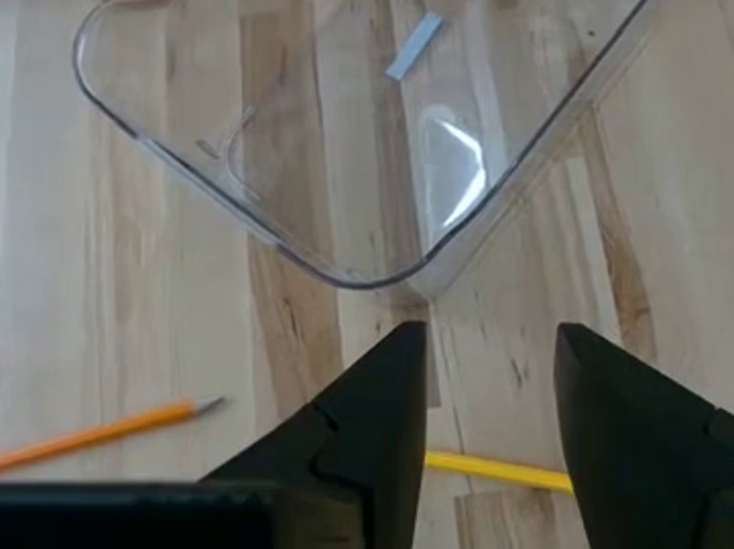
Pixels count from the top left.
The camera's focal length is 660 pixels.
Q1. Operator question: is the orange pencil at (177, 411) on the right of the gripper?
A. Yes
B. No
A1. B.

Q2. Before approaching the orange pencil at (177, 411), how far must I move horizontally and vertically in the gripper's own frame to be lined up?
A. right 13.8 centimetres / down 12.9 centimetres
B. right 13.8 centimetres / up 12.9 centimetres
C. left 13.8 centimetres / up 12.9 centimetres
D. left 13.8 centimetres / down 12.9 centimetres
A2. D.

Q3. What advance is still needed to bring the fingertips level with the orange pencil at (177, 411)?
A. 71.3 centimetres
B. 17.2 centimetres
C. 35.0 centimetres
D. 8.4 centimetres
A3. B.

